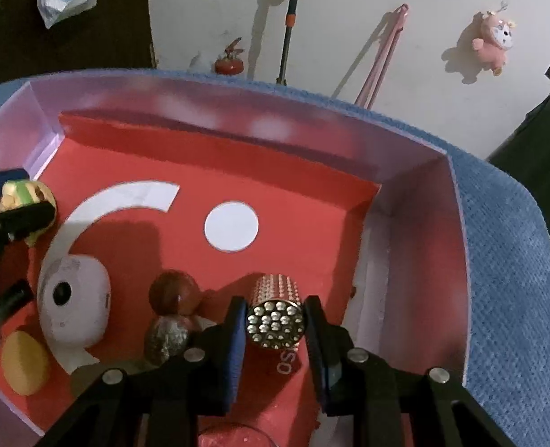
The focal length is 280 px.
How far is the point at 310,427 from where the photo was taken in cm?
11.0

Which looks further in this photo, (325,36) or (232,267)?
(325,36)

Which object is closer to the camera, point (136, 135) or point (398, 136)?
point (398, 136)

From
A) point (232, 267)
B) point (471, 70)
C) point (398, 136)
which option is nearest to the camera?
point (398, 136)

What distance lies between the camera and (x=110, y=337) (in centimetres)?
12.2

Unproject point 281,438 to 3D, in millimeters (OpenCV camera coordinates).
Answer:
(4, 106, 105)

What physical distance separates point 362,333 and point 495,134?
54.83 inches

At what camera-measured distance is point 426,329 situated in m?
0.100

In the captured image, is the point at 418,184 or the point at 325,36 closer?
the point at 418,184

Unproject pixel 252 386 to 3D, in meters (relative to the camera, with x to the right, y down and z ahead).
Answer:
(-0.011, 0.080, 0.118)

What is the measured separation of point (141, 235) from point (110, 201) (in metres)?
0.038

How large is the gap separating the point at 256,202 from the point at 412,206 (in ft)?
0.308

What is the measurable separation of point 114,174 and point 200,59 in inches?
48.48

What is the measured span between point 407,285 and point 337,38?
109.4cm

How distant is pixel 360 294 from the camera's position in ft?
0.488

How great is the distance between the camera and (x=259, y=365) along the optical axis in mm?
124

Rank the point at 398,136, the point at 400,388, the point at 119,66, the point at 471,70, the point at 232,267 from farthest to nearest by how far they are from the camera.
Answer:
1. the point at 119,66
2. the point at 471,70
3. the point at 232,267
4. the point at 398,136
5. the point at 400,388

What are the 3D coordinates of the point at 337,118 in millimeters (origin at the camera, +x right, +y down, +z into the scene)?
(31, -53, 129)

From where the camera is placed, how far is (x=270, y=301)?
10.5 centimetres

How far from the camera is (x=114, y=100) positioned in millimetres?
149

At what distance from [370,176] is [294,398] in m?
0.129

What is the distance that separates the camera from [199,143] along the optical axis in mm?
162

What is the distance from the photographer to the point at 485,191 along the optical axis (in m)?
0.218
